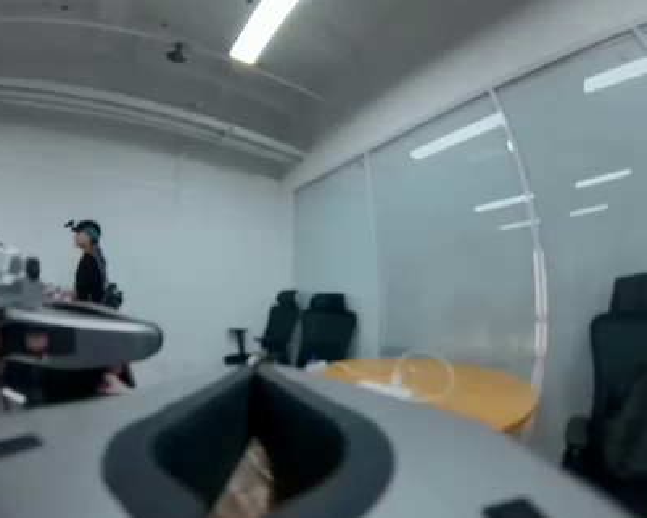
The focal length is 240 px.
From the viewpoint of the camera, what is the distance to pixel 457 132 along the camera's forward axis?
149.7 centimetres

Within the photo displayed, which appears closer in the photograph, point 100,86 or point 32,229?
point 32,229

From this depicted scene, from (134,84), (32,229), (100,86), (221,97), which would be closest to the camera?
(32,229)

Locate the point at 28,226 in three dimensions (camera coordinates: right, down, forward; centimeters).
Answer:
(-254.4, -27.8, 111.4)

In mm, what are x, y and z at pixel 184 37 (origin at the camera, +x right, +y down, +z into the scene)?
(-1036, -1895, 1353)

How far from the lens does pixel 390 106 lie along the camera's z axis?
1.874 m

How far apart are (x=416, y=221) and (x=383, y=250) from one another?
1.084 ft

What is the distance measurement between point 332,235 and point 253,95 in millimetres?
1744

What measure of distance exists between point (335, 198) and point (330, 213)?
0.146 m

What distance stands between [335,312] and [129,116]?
8.392ft

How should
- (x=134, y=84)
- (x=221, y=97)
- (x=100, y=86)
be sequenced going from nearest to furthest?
(x=100, y=86), (x=134, y=84), (x=221, y=97)

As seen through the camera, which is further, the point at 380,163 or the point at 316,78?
the point at 316,78

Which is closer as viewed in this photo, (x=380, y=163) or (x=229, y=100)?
(x=380, y=163)

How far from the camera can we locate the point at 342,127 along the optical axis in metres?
2.285

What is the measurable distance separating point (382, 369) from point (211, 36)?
9.617 ft

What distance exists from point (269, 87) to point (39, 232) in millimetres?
2873

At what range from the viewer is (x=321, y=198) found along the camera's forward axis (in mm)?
2477

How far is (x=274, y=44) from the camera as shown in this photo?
1901 millimetres

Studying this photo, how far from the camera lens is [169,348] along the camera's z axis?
1939 millimetres

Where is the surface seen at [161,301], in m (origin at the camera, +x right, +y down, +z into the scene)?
(-1.501, 0.428, 1.931)

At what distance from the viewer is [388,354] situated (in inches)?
71.27

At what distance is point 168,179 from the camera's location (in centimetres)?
205.3

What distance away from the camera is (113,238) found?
5.479 feet
